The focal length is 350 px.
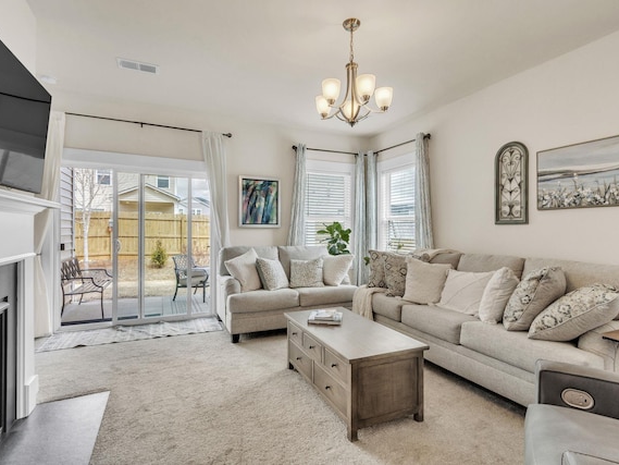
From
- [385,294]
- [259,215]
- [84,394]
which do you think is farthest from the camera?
[259,215]

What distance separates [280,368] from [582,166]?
3.00 m

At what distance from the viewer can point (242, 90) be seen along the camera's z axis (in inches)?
148

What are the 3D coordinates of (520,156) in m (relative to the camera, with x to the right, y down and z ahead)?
(2.00, -0.72, 3.30)

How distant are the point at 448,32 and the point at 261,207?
3.03 meters

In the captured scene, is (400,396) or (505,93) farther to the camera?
(505,93)

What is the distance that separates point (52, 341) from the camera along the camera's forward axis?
11.8 ft

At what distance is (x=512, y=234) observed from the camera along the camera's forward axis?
11.2 feet

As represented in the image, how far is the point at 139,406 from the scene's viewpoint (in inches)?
91.6

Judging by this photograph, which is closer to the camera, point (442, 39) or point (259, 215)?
point (442, 39)

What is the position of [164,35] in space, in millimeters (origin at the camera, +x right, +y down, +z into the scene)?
(-1122, -1524, 2674)

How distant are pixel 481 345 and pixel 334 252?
2.75 metres

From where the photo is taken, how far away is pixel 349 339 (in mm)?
2296

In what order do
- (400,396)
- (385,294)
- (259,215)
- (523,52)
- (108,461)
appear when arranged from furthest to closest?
(259,215) → (385,294) → (523,52) → (400,396) → (108,461)

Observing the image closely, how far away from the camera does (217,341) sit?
367 centimetres

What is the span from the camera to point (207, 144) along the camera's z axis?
4489 millimetres

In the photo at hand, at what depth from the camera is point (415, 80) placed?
3480mm

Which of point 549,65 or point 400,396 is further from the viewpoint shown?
point 549,65

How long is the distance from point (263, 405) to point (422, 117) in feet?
12.6

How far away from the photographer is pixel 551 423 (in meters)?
1.34

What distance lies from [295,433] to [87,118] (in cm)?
399

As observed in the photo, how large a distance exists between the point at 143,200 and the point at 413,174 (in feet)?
11.6

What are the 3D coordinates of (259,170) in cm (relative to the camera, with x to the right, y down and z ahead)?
(-70, -87, 484)
